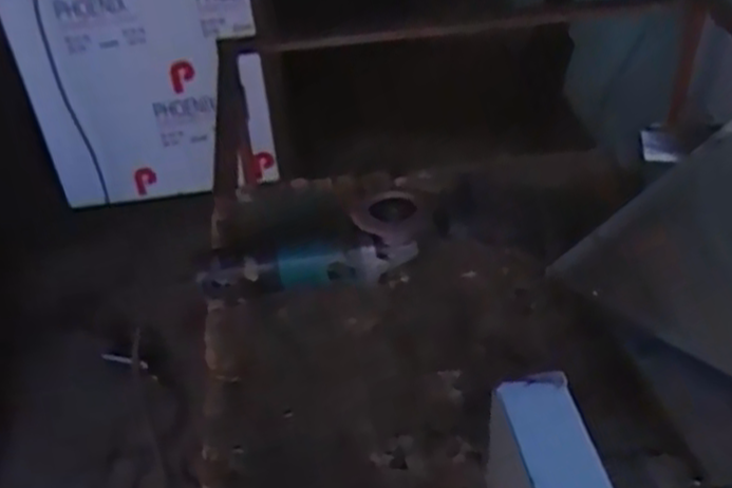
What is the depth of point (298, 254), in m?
0.925
